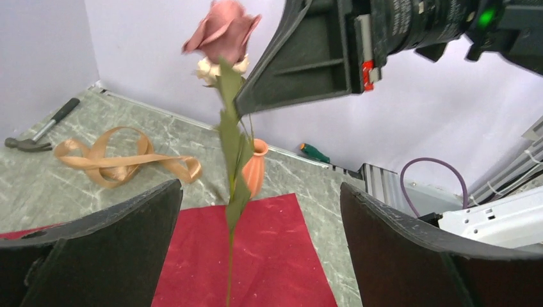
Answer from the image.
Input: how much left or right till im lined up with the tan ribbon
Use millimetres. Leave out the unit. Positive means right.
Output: -271
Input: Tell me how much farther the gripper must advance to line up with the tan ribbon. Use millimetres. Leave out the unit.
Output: 211
